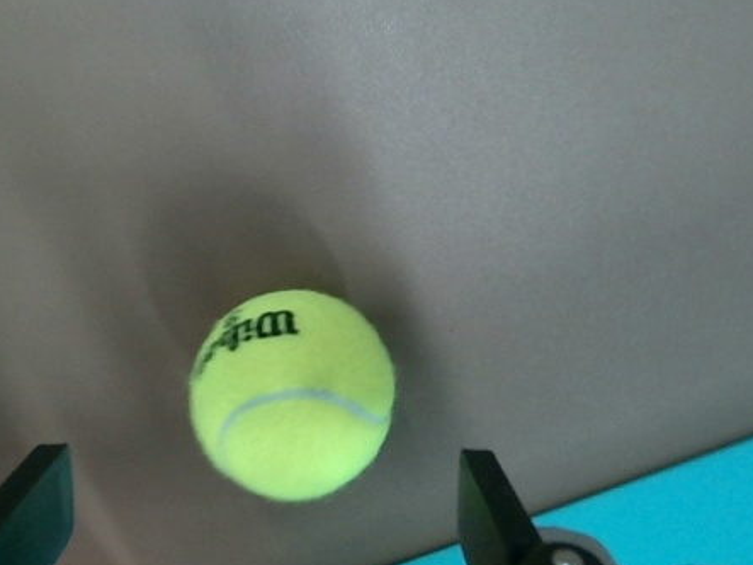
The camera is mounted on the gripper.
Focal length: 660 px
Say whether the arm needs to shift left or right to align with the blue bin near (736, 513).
Relative to the end effector, the blue bin near (736, 513) falls on the right.
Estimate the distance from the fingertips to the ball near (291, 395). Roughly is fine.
Measured at the fingertips, my distance to the ball near (291, 395) is 2 centimeters.
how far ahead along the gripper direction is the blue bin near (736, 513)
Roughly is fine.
Counting only the direction the gripper points, the blue bin near (736, 513) is ahead of the jaw tips by 5 centimeters.
